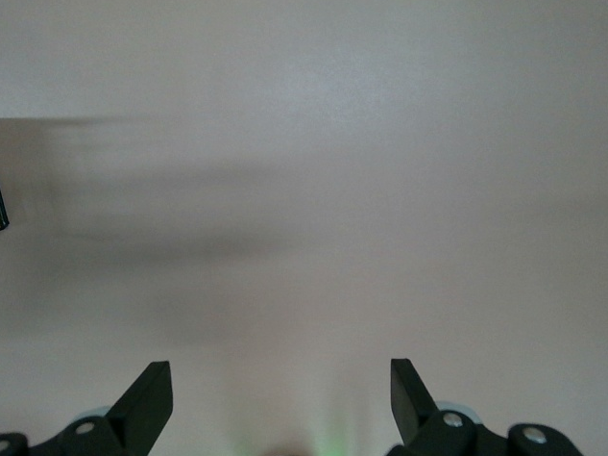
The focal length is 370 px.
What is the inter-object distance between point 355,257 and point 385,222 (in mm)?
73

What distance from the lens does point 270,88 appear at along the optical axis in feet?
1.74

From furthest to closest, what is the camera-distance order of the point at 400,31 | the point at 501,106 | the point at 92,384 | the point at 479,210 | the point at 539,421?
the point at 539,421 → the point at 92,384 → the point at 479,210 → the point at 501,106 → the point at 400,31

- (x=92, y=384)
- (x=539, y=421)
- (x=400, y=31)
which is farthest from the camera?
(x=539, y=421)

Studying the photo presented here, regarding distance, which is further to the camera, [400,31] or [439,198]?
[439,198]

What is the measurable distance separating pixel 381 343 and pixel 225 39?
54.1cm

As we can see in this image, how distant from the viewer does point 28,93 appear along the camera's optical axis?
51.2 cm

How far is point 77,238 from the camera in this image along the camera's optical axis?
570mm

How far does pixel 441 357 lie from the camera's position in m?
0.67

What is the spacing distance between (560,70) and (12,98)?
0.79 m

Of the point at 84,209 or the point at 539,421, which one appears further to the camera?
the point at 539,421

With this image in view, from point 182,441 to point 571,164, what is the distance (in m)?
0.82

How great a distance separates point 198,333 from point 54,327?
234 millimetres

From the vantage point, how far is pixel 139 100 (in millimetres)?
523

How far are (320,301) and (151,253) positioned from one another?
28.3 centimetres

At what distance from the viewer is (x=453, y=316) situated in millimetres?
644

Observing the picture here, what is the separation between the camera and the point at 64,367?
62.9 centimetres

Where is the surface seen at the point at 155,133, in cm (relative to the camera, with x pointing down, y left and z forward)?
(-13.7, 21.5, 53.7)

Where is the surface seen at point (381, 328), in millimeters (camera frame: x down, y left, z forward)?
(174, -135, 642)

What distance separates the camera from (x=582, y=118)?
1.851 ft

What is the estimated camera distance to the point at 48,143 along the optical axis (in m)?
0.53

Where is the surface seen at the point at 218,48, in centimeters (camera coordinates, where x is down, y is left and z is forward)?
(-24.7, 11.8, 51.2)
